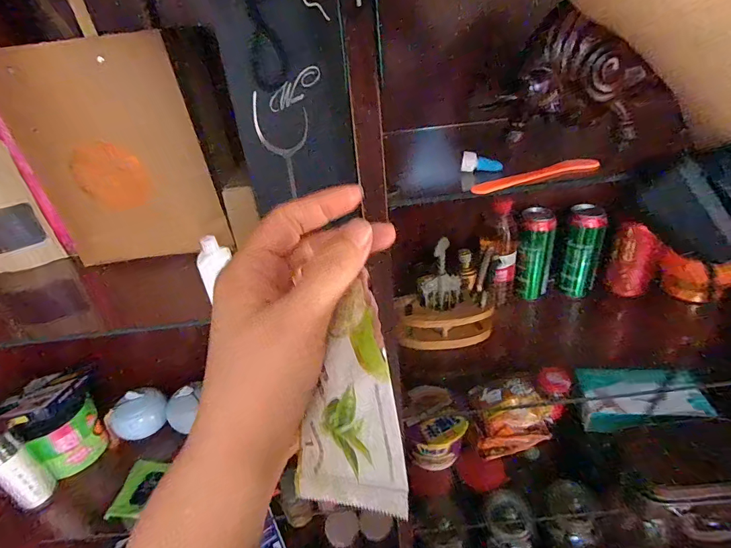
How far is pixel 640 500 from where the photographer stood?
78.8cm

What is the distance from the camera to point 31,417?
2.323ft

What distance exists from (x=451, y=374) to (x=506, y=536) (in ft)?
1.293

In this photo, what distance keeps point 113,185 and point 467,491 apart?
0.912 meters

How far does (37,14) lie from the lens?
0.492m

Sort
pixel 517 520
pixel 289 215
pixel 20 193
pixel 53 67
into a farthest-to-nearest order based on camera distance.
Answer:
pixel 517 520, pixel 20 193, pixel 53 67, pixel 289 215

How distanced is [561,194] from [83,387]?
0.969 metres

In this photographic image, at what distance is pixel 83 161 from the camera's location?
498 mm

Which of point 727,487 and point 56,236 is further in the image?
point 727,487

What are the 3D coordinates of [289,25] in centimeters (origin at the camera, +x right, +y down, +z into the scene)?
(-6.9, -22.5, 35.8)

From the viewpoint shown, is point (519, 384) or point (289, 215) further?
point (519, 384)

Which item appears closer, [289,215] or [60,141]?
[289,215]

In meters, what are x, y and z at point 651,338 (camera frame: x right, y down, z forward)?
(0.543, 0.122, 0.749)

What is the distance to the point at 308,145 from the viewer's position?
1.354ft

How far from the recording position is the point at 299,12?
0.355 m

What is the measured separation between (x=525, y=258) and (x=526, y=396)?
0.960 feet

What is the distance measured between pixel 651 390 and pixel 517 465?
0.325 meters

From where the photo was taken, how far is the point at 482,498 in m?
0.886

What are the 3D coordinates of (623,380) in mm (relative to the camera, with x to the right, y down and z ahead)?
(523, 216, 799)

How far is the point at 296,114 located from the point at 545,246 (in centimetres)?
48.0

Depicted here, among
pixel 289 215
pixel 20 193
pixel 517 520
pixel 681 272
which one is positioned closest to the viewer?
pixel 289 215

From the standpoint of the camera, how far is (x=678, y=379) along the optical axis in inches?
29.09

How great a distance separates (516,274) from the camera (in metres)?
0.688
